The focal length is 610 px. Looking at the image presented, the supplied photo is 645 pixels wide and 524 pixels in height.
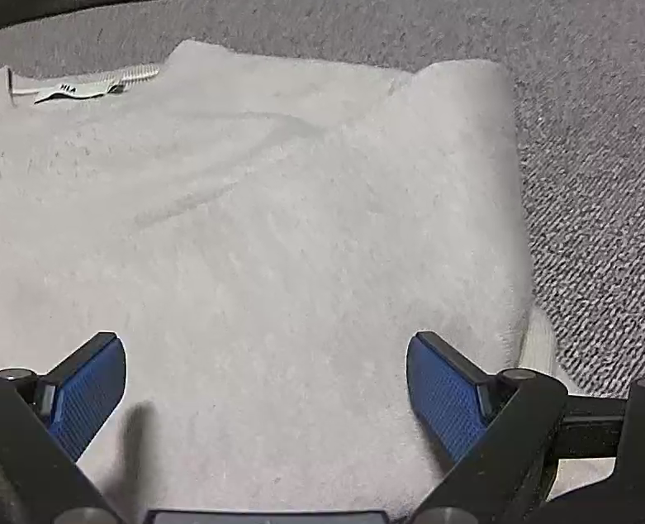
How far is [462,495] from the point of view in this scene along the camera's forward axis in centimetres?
6.8

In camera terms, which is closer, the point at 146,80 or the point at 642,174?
the point at 642,174

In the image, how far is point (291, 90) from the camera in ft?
1.168

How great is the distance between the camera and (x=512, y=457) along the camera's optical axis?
0.076 m

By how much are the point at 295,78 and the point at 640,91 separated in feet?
0.723

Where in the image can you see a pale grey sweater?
(178, 217)

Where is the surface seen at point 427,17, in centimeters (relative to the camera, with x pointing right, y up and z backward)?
(8.5, 18.7, -44.6)

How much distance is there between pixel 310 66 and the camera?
376 mm

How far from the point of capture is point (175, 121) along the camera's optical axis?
1.113ft

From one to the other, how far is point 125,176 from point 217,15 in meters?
0.251

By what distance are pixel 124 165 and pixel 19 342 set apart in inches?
5.48

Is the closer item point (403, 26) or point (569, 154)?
point (569, 154)

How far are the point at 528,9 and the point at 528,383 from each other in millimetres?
431

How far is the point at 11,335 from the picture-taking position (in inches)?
8.17

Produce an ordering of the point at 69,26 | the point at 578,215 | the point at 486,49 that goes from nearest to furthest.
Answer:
the point at 578,215 < the point at 486,49 < the point at 69,26

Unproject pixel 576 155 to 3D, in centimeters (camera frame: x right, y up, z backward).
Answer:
(13.1, 5.1, -29.3)

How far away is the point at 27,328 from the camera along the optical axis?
0.680 feet

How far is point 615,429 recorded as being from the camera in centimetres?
8.7
